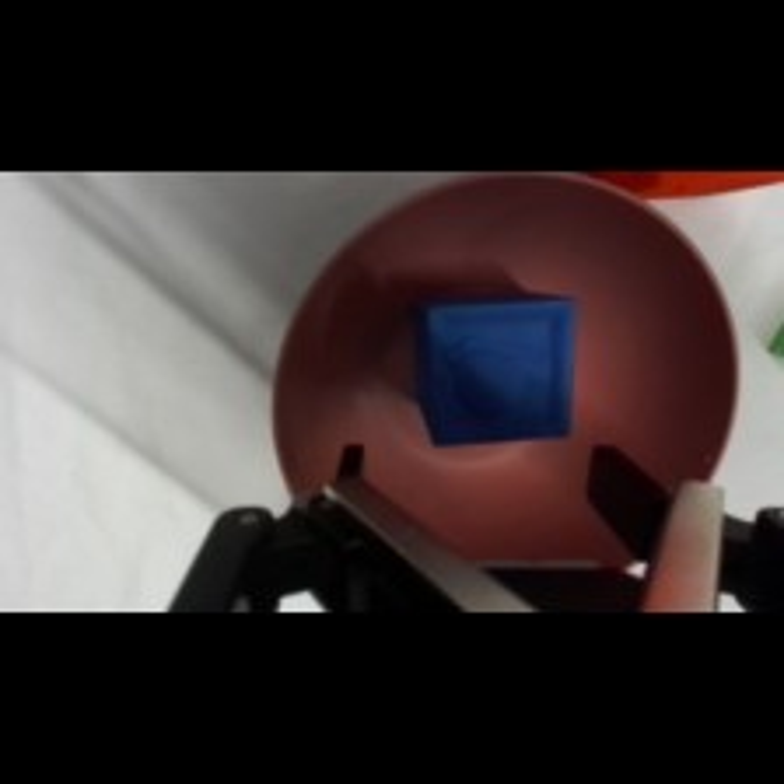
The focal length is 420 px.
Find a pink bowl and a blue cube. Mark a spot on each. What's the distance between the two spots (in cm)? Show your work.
Pink bowl: at (656, 358), depth ~ 18.0 cm
Blue cube: at (484, 372), depth ~ 15.2 cm
Offset across the image ~ 7.9 cm
Depth offset = 18.0 - 15.2 = 2.8 cm
Straight-line distance = sqrt(offset across the image**2 + depth offset**2) = sqrt(7.9**2 + 2.8**2) = 8.4 cm
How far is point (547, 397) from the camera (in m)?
0.155
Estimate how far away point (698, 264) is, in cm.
14.3
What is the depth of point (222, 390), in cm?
20.9
